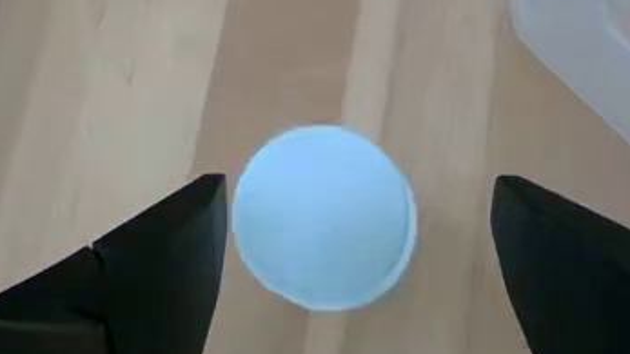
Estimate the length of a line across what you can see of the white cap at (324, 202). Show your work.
True span ≈ 3.5 cm
Endpoints: (324, 126), (324, 309)
Span in the image = 309 - 126 = 183 px
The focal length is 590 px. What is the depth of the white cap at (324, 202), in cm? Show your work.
Distance from the camera = focal length · true span / span in the image = 590 · 3.5 / 183 = 11.3 cm
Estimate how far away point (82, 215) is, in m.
0.19
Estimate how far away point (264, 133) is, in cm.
19.1
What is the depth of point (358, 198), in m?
0.11
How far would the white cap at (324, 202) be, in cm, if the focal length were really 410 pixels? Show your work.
Distance from the camera = focal length · true span / span in the image = 410 · 3.5 / 183 = 7.8 cm
